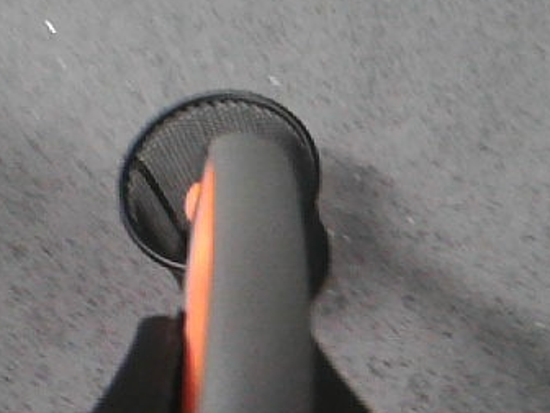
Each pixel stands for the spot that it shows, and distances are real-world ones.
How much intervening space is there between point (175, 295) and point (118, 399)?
0.339 meters

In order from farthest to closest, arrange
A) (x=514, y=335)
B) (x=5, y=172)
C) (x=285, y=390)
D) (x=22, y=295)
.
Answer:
(x=5, y=172), (x=22, y=295), (x=514, y=335), (x=285, y=390)

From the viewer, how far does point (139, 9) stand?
51.4 cm

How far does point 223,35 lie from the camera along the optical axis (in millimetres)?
495

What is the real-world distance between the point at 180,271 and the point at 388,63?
0.206m

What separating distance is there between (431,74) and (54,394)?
269mm

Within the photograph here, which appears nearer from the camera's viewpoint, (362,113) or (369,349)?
(369,349)

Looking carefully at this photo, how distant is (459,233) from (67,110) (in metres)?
0.243

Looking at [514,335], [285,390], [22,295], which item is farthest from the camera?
[22,295]

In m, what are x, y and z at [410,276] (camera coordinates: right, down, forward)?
(0.068, 0.035, 0.413)

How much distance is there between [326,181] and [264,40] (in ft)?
0.348

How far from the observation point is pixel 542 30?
46.4 centimetres

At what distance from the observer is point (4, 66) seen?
1.671 feet

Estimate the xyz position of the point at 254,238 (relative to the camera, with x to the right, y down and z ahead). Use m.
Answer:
(-0.002, 0.003, 0.083)

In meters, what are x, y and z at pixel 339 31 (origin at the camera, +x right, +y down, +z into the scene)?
(0.039, -0.106, 0.484)

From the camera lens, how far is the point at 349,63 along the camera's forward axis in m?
0.473

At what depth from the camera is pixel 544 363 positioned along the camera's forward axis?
388 mm

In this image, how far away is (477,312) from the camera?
0.401 m

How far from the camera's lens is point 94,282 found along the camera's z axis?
0.436m

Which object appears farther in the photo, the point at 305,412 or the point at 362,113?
the point at 362,113

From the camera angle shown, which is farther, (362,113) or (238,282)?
(362,113)

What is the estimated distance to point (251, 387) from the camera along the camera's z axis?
0.073 m
